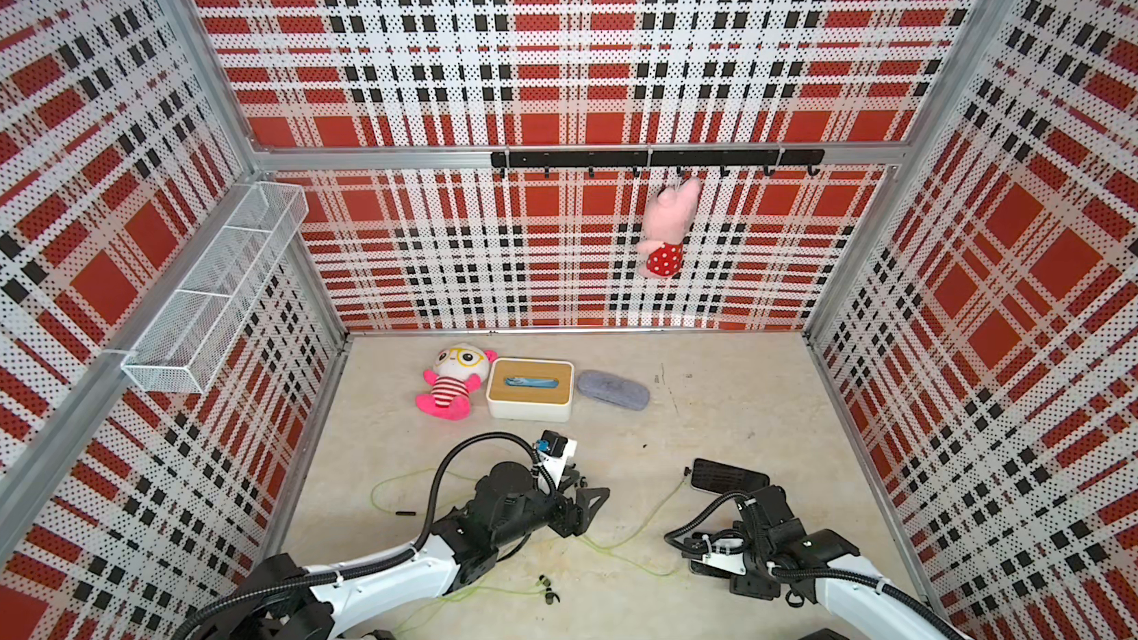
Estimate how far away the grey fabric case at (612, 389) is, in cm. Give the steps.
Actual span: about 16.3 cm
Endpoints: (576, 380), (649, 398)
Apparent span = sqrt((649 - 576)^2 + (398 - 380)^2) = 75 px
Focal length: about 500 px
Distance = focal length * actual span / apparent span = 500 * 16.3 / 75 = 108.7 cm
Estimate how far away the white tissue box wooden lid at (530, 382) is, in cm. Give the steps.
Actual span: about 18.6 cm
Endpoints: (487, 382), (574, 382)
Apparent span = 574 - 487 = 87 px
Distance = focal length * actual span / apparent span = 500 * 18.6 / 87 = 106.9 cm
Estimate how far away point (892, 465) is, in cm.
99.9
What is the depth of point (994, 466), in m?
0.764
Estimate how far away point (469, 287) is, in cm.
119.1
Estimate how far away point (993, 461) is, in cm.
76.6
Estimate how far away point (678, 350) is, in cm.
123.1
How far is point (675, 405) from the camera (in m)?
1.094
